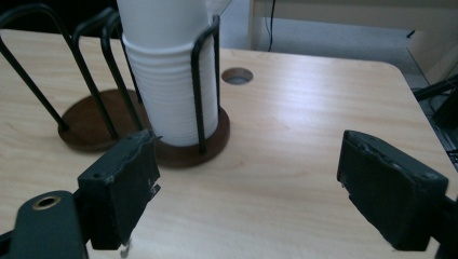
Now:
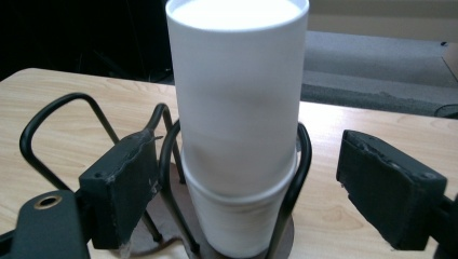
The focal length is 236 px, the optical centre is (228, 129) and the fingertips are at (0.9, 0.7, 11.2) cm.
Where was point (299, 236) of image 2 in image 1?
[236, 136]
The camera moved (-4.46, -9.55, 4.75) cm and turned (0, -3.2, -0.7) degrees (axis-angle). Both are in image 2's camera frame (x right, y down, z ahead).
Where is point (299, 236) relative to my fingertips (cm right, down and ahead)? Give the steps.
Same point in image 1: (236, 136)
Lens distortion: small
With the camera's turn undone = (236, 136) rotated by (0, 3.2, 0.7) degrees = (249, 136)
Disparity in y = 136 - 236 = -100 px
Pixels from centre = 136 - 129 = 7 px
Depth = (focal length * move down - pixels from centre * move ahead) / disparity = (236 * (-9.55) - 7 * 4.75) / (-100) = (-2253.8 - 33.25) / (-100) = -2287.05 / (-100) = 22.9 cm
Right of the camera ≈ 7.0 cm
Down from the camera ≈ 10.5 cm
Offset = (right, down, depth) - fingertips = (7.0, 10.5, 22.9) - (0.9, 0.7, 11.2) = (6.1, 9.8, 11.7) cm
Between the fingers? no
